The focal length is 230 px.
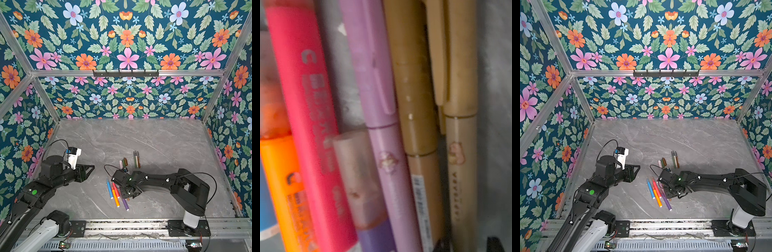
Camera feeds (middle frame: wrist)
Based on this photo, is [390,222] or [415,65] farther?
[390,222]

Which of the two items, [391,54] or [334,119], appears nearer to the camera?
[391,54]

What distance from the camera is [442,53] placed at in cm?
7.3

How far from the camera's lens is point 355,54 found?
8.7 centimetres

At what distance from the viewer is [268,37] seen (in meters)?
0.101

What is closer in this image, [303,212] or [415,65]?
[415,65]

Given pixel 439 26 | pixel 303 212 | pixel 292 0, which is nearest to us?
pixel 439 26

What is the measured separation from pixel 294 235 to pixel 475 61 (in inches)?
3.97

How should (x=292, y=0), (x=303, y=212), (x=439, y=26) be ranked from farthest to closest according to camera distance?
1. (x=303, y=212)
2. (x=292, y=0)
3. (x=439, y=26)

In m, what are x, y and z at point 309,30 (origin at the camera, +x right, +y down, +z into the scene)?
(-0.025, -0.032, 0.096)

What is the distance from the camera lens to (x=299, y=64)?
9.6 centimetres

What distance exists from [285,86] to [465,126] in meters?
0.066

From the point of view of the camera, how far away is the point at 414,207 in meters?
0.098

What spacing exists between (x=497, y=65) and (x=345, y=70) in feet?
0.200

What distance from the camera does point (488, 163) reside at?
0.089 metres

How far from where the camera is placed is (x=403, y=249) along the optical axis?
0.102 m

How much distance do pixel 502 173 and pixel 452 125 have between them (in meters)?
0.032

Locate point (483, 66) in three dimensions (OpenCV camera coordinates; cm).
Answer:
(3.6, -2.1, 8.0)

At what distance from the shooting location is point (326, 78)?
10.2 centimetres

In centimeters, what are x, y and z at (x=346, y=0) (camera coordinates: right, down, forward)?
(-1.1, -3.9, 8.3)

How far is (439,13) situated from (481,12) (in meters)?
0.019

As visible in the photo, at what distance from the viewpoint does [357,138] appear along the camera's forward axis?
97mm
